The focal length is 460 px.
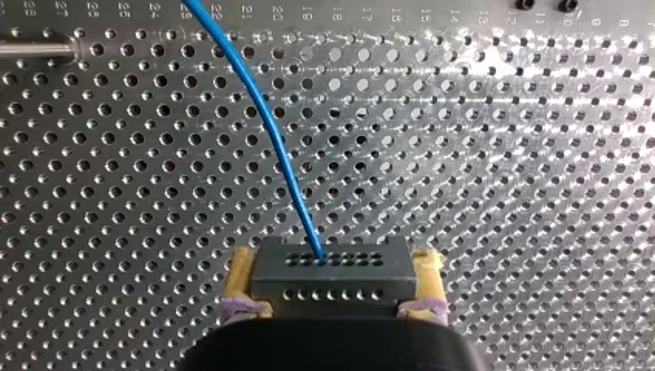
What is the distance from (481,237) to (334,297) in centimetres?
28.0

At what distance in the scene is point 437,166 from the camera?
0.345 metres

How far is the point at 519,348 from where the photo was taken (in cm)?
39.6

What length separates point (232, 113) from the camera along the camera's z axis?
326mm

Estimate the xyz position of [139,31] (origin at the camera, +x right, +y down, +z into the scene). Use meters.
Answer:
(-0.121, -0.106, 0.298)

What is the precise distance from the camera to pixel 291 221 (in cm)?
35.2

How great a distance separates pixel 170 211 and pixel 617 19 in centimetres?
33.9

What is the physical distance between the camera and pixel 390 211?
35.3cm

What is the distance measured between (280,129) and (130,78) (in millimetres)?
105

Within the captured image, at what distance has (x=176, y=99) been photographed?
322 mm

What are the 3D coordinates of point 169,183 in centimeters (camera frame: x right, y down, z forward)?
(-11.6, -1.1, 33.7)

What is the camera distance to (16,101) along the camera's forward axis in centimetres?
30.8

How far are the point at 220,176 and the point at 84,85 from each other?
0.346 feet

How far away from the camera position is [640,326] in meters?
0.394

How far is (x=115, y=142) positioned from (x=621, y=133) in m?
0.362

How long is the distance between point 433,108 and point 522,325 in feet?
0.657

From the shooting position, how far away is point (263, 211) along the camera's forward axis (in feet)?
1.143

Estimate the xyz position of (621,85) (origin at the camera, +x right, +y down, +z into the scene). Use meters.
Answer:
(0.206, -0.080, 0.329)
